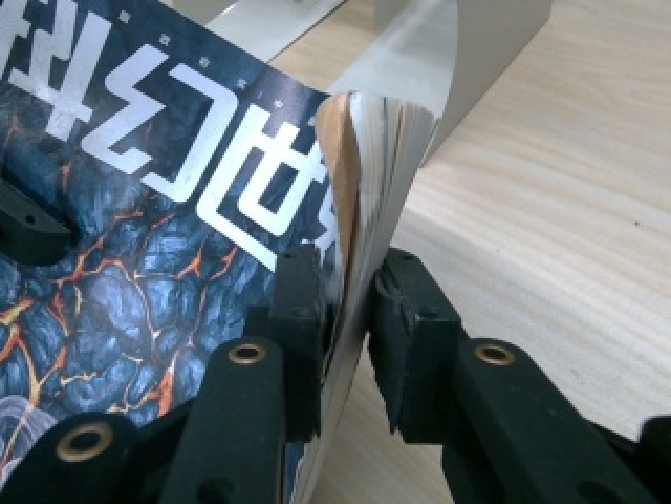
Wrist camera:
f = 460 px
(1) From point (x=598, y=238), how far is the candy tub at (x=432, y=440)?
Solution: The camera can't see the candy tub from here.
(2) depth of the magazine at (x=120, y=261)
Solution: Around 5.9 inches.
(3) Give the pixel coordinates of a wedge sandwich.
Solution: I don't see a wedge sandwich.
